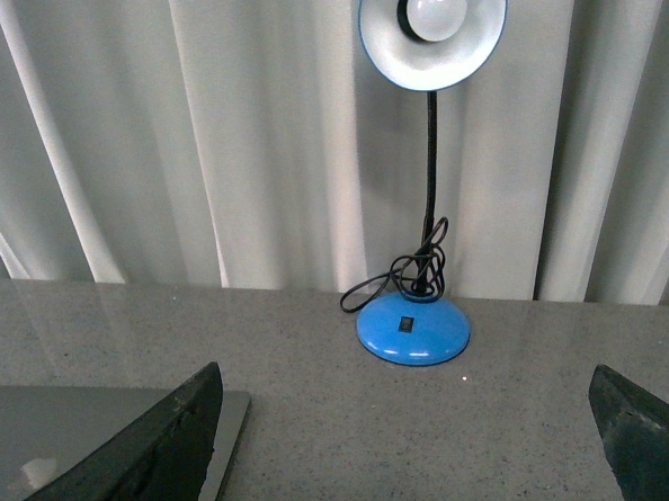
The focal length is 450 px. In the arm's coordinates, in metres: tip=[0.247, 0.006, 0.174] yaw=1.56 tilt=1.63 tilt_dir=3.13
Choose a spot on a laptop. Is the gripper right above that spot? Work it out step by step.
Laptop: pixel (67, 435)
Spot straight below the gripper: below the picture
Error right in the picture ≈ -0.285 m
Error up in the picture ≈ 0.217 m
Picture right, in the arm's axes = (cos(yaw), sin(yaw)) = (cos(1.56), sin(1.56)) = (0.011, 1.000)
Picture up, in the arm's axes = (-sin(yaw), cos(yaw)) = (-1.000, 0.011)
Move = error right * picture right + error up * picture up = -0.285 * (0.011, 1.000) + 0.217 * (-1.000, 0.011) = (-0.220, -0.283) m
Target = tip + move = (0.247, 0.006) + (-0.220, -0.283) = (0.027, -0.277) m
Distance to move = sqrt((-0.220)^2 + (-0.283)^2) = 0.358 m
Lined up (within 0.02 m)? 0.358 >= 0.02, so no
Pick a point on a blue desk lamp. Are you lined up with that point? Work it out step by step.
Blue desk lamp: pixel (412, 328)
Spot straight below the gripper: below the picture
Error right in the picture ≈ 0.045 m
Error up in the picture ≈ 0.360 m
Picture right, in the arm's axes = (cos(yaw), sin(yaw)) = (cos(1.56), sin(1.56)) = (0.011, 1.000)
Picture up, in the arm's axes = (-sin(yaw), cos(yaw)) = (-1.000, 0.011)
Move = error right * picture right + error up * picture up = 0.045 * (0.011, 1.000) + 0.360 * (-1.000, 0.011) = (-0.360, 0.049) m
Target = tip + move = (0.247, 0.006) + (-0.360, 0.049) = (-0.113, 0.055) m
Distance to move = sqrt((-0.360)^2 + 0.049^2) = 0.363 m
Lined up (within 0.02 m)? 0.363 >= 0.02, so no
